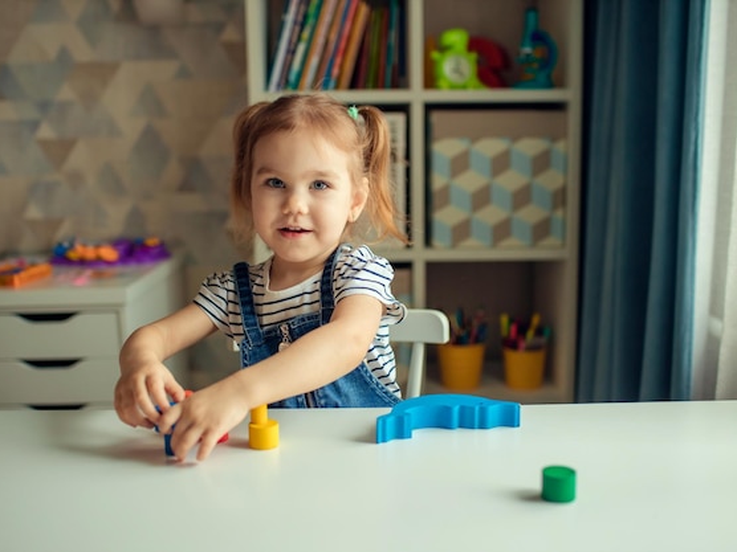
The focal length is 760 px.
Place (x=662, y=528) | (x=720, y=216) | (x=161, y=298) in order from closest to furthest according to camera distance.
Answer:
(x=662, y=528)
(x=720, y=216)
(x=161, y=298)

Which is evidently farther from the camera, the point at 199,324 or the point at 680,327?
the point at 680,327

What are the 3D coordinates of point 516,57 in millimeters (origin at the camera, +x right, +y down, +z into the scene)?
(407, -602, 2091)

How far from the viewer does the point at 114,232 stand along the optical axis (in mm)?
2209

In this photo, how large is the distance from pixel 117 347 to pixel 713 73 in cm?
133

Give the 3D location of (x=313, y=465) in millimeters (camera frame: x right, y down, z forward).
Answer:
(-48, 164, 655)

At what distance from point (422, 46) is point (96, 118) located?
967 mm

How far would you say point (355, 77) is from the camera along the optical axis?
1.97 metres

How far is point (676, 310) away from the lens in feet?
4.54

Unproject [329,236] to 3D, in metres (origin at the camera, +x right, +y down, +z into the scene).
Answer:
(-0.05, -0.05, 0.95)

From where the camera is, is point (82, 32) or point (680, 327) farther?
point (82, 32)

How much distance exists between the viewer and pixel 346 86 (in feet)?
6.25

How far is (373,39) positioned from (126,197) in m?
0.85

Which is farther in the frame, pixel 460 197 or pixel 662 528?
pixel 460 197

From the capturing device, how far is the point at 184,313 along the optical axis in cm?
99

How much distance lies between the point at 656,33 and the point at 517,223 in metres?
0.55

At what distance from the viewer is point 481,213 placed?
1917 mm

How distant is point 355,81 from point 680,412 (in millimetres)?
1389

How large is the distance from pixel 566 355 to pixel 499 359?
1.23 ft

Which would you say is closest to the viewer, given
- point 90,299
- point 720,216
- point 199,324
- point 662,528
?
point 662,528

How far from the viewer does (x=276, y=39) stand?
6.91 feet

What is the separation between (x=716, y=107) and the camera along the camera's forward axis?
1.31 meters

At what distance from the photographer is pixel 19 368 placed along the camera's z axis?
170 cm
